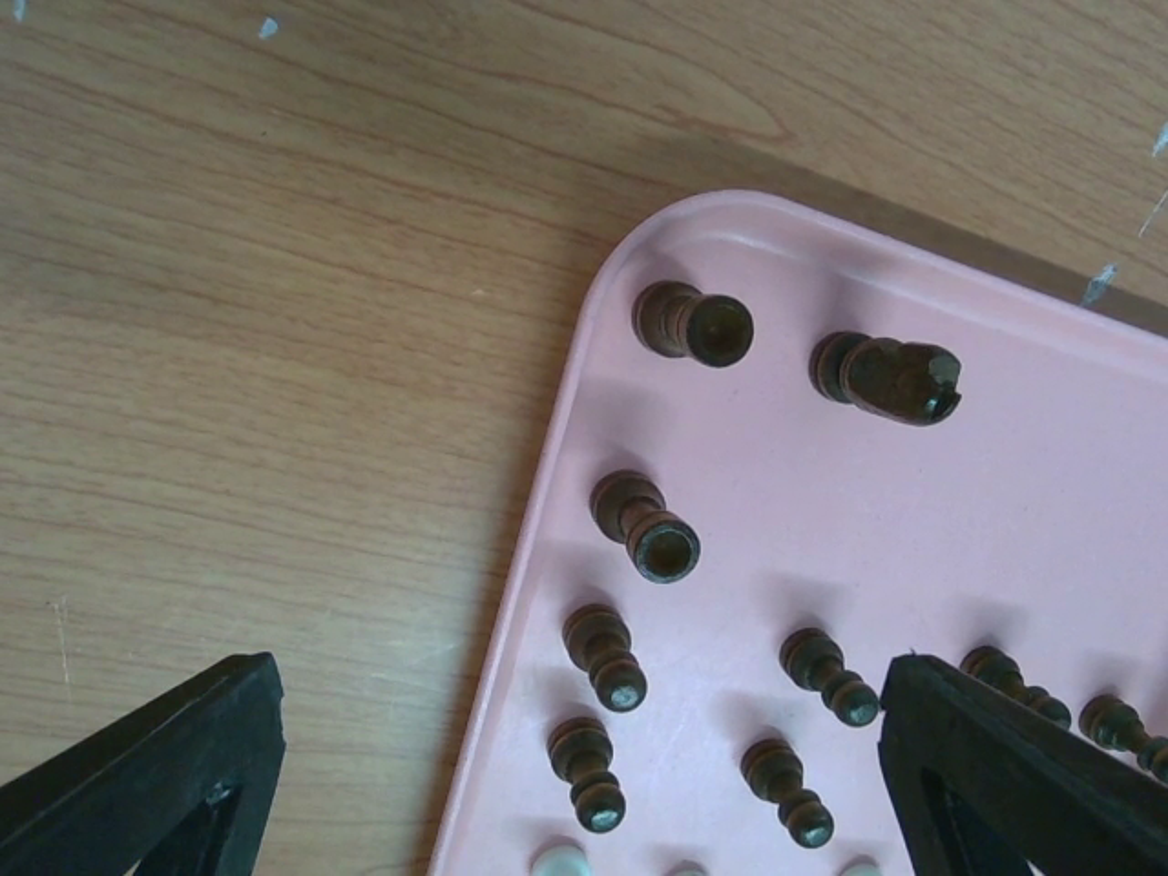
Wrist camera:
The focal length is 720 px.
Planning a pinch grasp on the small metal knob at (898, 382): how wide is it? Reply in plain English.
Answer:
Something like 1.6 centimetres.
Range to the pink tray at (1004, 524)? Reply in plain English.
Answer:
About 19.7 centimetres.
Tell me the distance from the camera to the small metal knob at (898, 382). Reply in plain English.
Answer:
It's about 14.4 centimetres away.
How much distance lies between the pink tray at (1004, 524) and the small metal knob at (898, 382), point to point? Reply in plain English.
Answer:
Roughly 8.3 centimetres in a straight line.
